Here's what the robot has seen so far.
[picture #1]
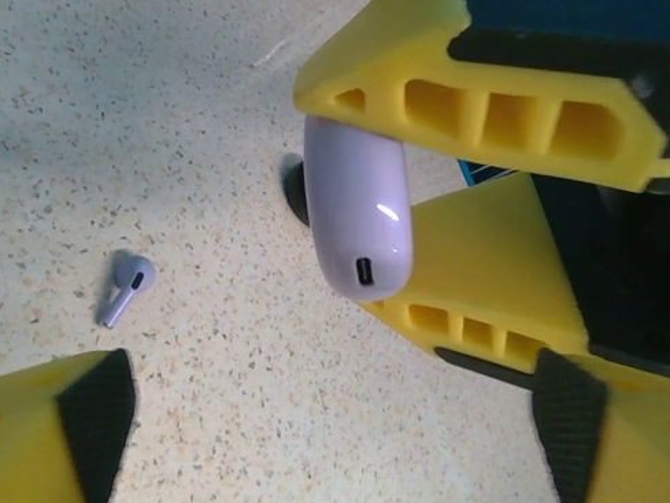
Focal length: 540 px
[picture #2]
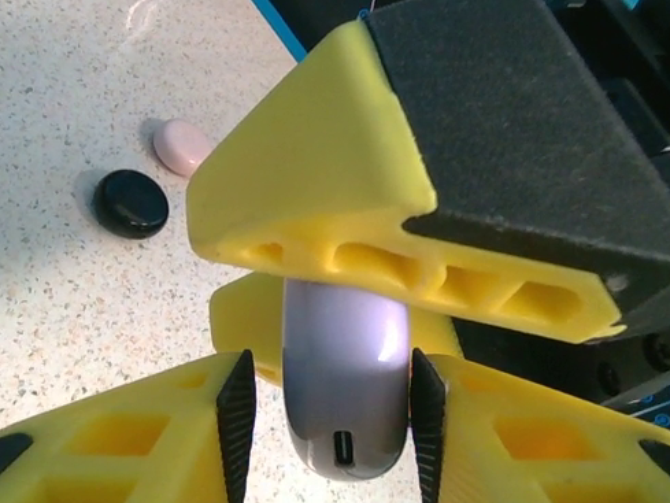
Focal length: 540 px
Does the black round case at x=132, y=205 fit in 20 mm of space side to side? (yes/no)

No

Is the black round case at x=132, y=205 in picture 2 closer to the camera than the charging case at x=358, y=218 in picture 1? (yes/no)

No

